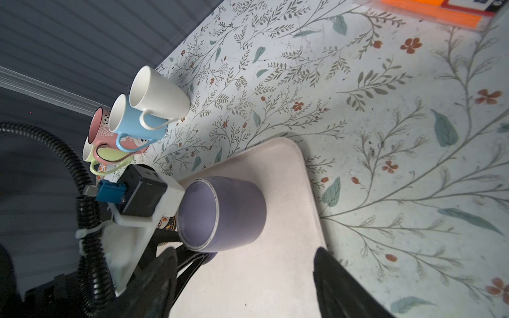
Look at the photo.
Prompt: What's the straight-line gap from fingertip to the purple mug @ [221, 213]? Use a full sentence.
Response: The purple mug @ [221, 213] sits 9.1 centimeters from the gripper's fingertips.

Prompt: hmm, the blue mug @ [124, 125]... left of my hand or right? Use a full sentence.
Response: For alignment with the blue mug @ [124, 125], the direction of travel is left.

Prompt: Sideways adjustment for the white mug @ [156, 96]? Use a full sentence.
Response: Centering the tool tip on the white mug @ [156, 96] calls for a sideways translation of 16.6 centimeters left.

Prompt: How far is it, along the gripper's heading, from the fingertips to the blue mug @ [124, 125]? Use a full sentence.
Response: Along where the gripper points, the separation between its tips and the blue mug @ [124, 125] is 30.5 centimeters.

Prompt: What forward distance along the tool axis separates the fingertips from the white mug @ [156, 96]? Use a full sentence.
Response: The along-axis distance from the fingertips to the white mug @ [156, 96] works out to 29.4 centimeters.

